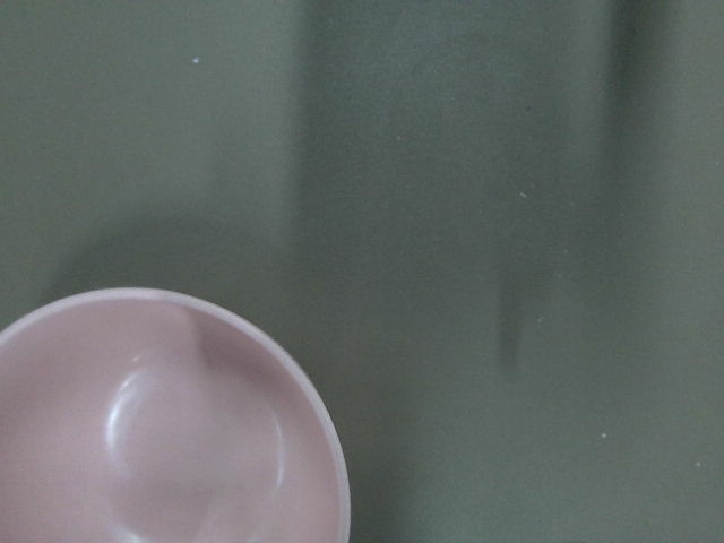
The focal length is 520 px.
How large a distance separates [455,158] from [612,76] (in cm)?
7.0

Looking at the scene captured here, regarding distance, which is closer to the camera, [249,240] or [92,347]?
[92,347]

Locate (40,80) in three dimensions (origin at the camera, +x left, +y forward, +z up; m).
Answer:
(0.134, 0.216, 0.078)

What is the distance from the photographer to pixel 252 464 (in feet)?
0.698

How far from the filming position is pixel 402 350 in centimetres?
21.4

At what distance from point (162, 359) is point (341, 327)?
0.072 meters

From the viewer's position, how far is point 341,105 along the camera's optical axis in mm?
212

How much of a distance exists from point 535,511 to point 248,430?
0.399 ft

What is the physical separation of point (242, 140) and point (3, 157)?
10.1 centimetres

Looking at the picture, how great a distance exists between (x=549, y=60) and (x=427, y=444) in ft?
0.531

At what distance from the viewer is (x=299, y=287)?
215mm

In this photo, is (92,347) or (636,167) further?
(636,167)

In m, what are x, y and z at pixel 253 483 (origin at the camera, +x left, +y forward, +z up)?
(0.044, 0.212, -0.087)

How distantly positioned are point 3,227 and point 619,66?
0.260 meters

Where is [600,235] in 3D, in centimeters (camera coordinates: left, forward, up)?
(-9.5, 20.9, 1.4)

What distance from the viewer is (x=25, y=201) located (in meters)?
0.218

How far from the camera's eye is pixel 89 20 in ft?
0.705

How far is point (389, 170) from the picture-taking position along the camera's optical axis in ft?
0.694

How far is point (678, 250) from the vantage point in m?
0.208

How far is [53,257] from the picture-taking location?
21.8 centimetres

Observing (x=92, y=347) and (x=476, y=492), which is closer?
(x=92, y=347)
